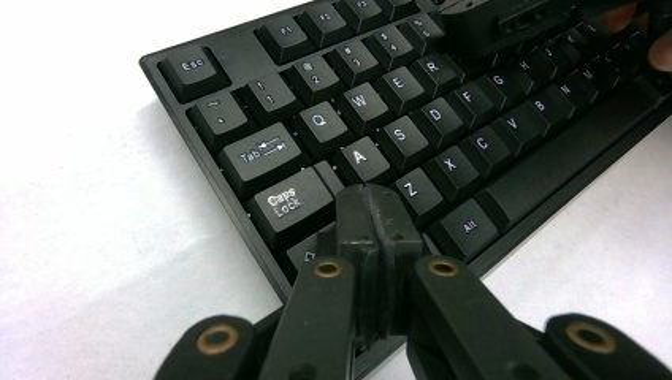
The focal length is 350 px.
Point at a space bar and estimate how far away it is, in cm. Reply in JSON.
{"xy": [522, 189], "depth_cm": 12.8}
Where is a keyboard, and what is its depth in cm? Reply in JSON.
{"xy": [325, 98], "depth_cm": 12.8}
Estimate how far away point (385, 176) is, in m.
0.12
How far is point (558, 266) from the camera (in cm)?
13.8
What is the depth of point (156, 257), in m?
0.11
